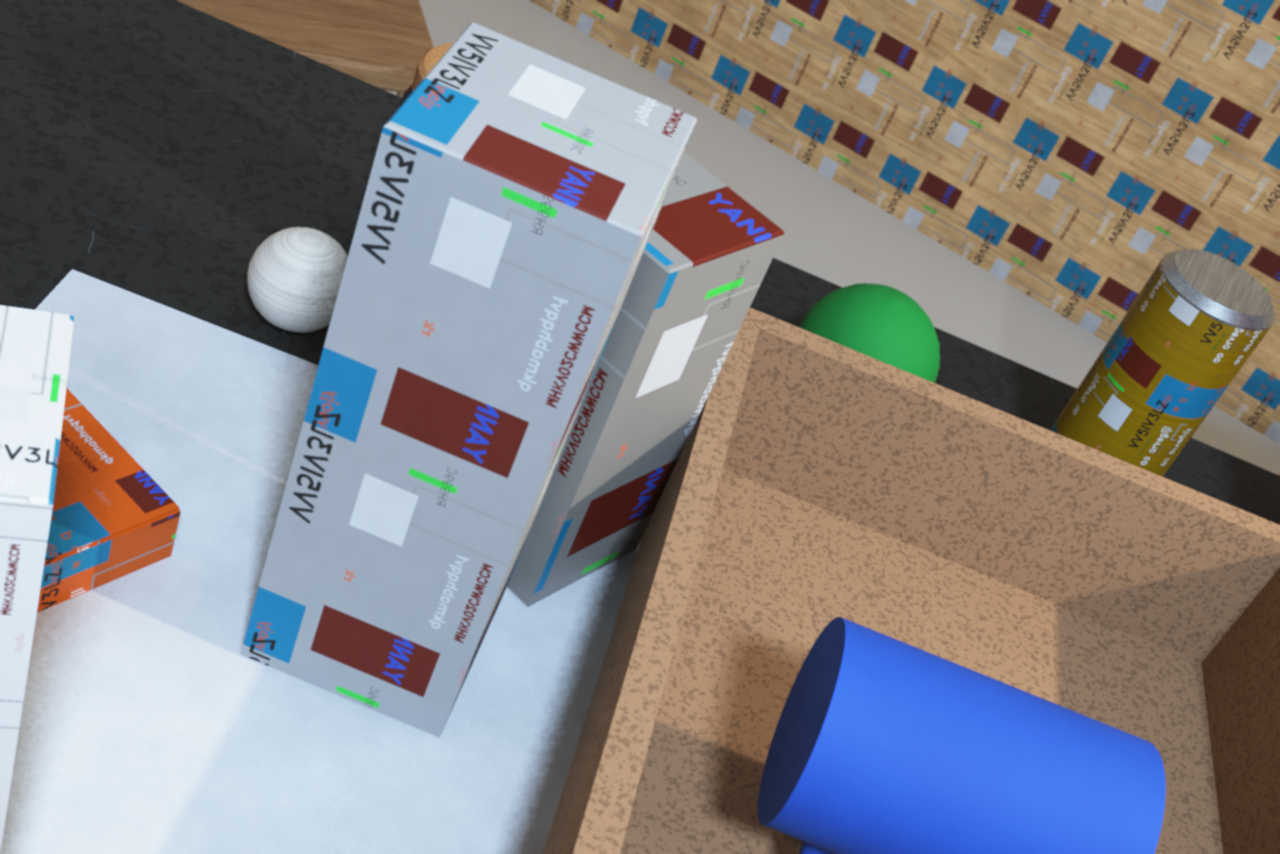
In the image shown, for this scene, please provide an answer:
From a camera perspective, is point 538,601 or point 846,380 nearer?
point 538,601

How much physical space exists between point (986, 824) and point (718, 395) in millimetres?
201

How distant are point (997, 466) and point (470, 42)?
30.9 centimetres

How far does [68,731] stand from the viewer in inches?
19.52

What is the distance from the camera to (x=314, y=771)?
20.25 inches

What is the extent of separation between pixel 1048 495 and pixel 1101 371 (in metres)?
0.079

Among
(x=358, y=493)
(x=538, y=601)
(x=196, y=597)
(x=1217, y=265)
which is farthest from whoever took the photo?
(x=1217, y=265)

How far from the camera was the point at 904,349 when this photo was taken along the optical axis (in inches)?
28.03

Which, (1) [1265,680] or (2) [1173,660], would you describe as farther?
(2) [1173,660]

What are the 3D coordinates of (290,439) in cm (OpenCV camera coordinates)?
(-13.4, 0.5, 62.4)

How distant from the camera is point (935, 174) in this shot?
9.423 ft

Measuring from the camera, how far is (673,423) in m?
0.586

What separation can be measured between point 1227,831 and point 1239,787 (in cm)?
1.8

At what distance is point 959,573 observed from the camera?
27.35 inches

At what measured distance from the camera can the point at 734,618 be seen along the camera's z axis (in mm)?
627

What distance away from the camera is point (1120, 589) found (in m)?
0.690

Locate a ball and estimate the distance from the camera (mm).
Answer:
(297,278), 644 mm

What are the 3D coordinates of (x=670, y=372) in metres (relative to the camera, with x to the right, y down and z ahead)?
(0.010, -0.019, 0.554)
